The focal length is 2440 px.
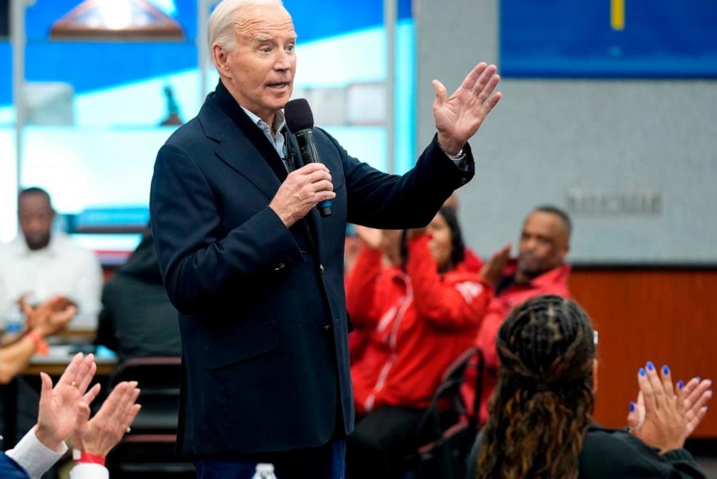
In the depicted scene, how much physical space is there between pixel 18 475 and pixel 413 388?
5663mm

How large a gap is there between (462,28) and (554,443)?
1066cm

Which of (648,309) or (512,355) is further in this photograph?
(648,309)

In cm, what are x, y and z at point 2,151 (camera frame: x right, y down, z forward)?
(-225, -55, 1541)

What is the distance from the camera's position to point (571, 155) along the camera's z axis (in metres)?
14.8

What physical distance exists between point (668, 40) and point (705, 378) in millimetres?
2110

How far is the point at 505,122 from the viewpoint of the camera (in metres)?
14.8

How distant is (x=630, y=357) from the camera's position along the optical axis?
1425cm

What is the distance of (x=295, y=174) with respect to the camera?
4.32m

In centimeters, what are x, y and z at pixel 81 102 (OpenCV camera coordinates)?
(-176, -87, 1551)

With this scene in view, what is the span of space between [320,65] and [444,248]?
544 centimetres

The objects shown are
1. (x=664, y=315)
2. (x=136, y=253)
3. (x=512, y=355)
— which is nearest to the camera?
(x=512, y=355)

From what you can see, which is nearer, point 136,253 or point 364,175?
point 364,175

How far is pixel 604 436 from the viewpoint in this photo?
170 inches

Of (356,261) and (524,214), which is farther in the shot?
(524,214)

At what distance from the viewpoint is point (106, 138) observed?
51.1 ft

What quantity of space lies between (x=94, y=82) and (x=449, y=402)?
22.3ft

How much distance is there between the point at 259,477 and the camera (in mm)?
4289

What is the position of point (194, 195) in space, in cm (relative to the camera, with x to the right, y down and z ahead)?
(-30, -8, 442)

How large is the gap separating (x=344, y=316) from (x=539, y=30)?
33.4 feet

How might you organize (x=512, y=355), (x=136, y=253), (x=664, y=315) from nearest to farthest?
(x=512, y=355) < (x=136, y=253) < (x=664, y=315)

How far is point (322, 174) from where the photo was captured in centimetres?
433

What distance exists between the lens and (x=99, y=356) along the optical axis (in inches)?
385
